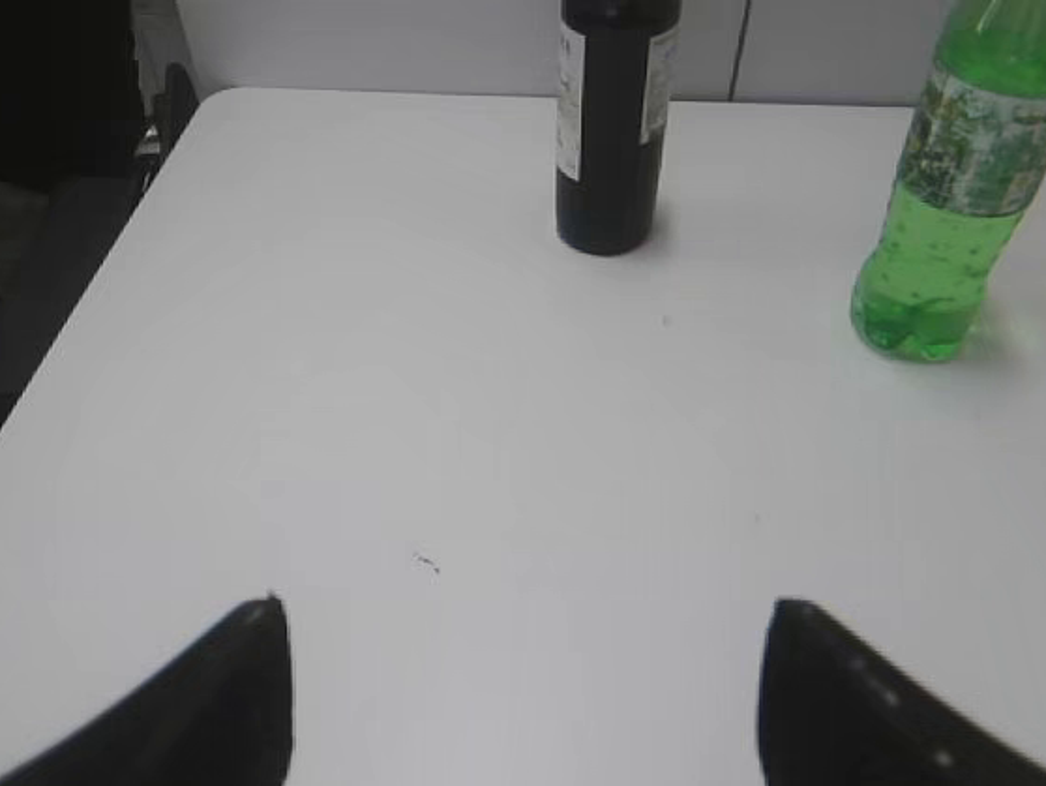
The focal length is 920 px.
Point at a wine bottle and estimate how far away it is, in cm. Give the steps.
Pixel: (615, 42)
Edges: (559, 121), (664, 129)
Apparent size = √((664 - 559)² + (129 - 121)²) = 105 px
Physical size ≈ 5.4 cm
Depth = focal length · physical size / apparent size = 920 · 5.4 / 105 = 47.3 cm
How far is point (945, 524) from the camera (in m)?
0.41
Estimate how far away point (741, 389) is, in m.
0.46
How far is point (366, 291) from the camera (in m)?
0.50
